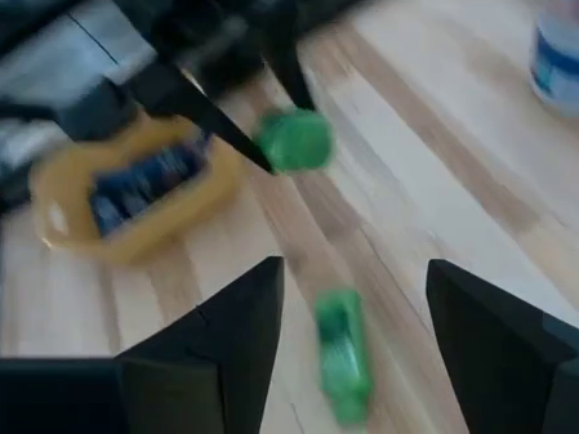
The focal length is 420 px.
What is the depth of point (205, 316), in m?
0.072
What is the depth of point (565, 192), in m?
0.352
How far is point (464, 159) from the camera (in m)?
0.398
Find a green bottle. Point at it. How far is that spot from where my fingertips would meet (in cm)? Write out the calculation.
Where the fingertips would meet: at (358, 276), depth ≈ 10.9 cm
Green bottle: at (346, 367), depth ≈ 30.7 cm
Forward = object depth − fingertip depth = 30.7 − 10.9 = 19.8 cm
Right of the fingertips ≈ 1.0 cm
Down from the fingertips ≈ 10.0 cm
Distance = √(forward² + right² + down²) = √(19.8² + 1.0² + 10.0²) = 22.2 cm
